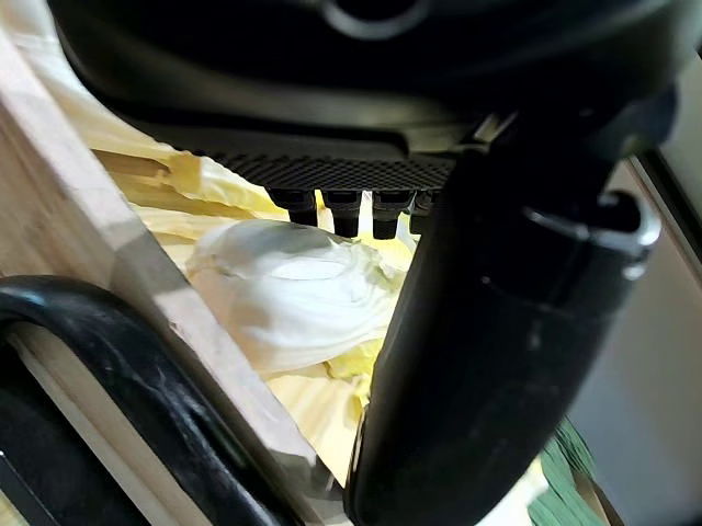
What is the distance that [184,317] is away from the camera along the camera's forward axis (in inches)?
3.12

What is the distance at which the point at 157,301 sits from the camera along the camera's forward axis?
77 mm

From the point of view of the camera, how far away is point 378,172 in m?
0.073

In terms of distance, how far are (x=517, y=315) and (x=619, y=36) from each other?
0.038 metres

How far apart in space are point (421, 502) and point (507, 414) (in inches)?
1.29

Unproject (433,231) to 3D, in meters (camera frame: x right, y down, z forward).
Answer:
(0.012, -0.008, 0.061)

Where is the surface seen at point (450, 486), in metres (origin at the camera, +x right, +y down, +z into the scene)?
(0.018, 0.045, 0.072)

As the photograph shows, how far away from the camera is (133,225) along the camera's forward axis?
8.2 cm

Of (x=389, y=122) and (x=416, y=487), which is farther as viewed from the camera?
(x=416, y=487)

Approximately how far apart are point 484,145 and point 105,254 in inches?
3.40

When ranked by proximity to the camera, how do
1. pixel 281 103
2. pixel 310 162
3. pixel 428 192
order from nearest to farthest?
pixel 281 103 < pixel 310 162 < pixel 428 192

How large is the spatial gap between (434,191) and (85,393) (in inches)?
4.53

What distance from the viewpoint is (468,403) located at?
0.062 meters

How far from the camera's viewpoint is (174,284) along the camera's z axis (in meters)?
0.081

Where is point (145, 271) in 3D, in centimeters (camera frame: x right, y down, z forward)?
(-5.3, -0.1, 7.9)

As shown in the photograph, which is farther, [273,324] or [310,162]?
[273,324]

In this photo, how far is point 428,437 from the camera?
6.8 cm

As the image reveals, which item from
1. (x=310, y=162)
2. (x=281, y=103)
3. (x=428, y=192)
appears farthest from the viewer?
(x=428, y=192)

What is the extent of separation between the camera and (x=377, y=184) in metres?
0.082

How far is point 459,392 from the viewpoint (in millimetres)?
61

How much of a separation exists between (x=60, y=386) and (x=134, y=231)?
0.055 meters

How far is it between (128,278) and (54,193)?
0.092 feet
